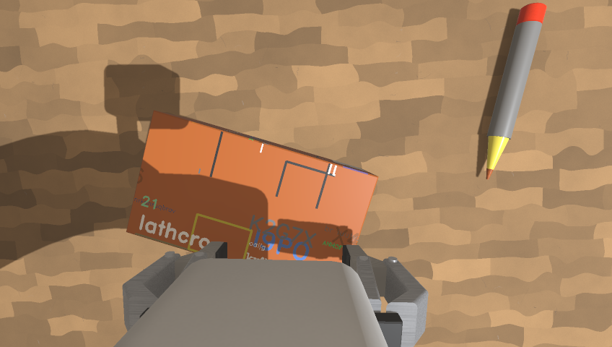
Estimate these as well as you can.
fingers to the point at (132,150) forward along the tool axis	9.8 cm
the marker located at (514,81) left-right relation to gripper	Right
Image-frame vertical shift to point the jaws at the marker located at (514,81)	Up
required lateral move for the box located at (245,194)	Left
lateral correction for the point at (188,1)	Left
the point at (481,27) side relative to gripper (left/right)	Right
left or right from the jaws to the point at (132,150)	Left
